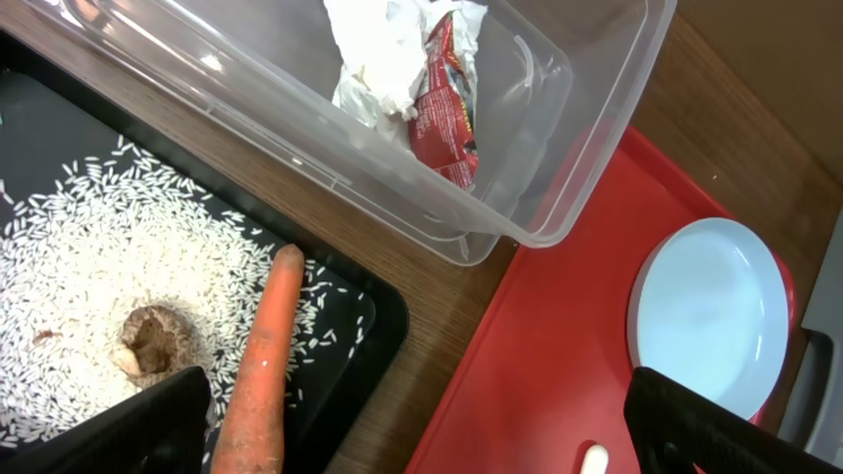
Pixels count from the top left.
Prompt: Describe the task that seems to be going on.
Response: Items on a table seem to be getting sorted or cleared away into a tray and a plastic bin.

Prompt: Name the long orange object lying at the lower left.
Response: It is a carrot.

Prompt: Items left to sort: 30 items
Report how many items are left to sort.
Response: 30 items

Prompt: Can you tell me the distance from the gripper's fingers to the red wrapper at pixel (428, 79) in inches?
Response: Close to 7.7 inches.

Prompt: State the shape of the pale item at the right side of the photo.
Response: It is round.

